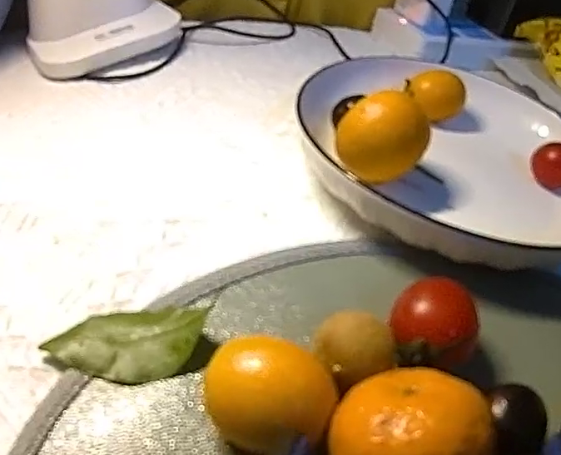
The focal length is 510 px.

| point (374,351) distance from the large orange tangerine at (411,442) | 3.8 centimetres |
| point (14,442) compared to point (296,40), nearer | point (14,442) |
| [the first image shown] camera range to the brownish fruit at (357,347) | 14.0 centimetres |
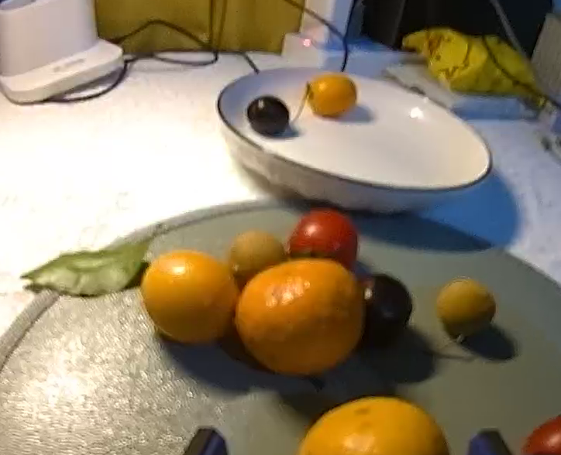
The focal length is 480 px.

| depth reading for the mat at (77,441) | 13.2 centimetres |
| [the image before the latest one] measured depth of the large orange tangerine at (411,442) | 10.4 centimetres |
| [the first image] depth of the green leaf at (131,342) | 15.9 centimetres |
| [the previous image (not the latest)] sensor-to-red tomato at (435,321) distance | 14.9 centimetres |
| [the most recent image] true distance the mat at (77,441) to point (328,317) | 9.2 centimetres |
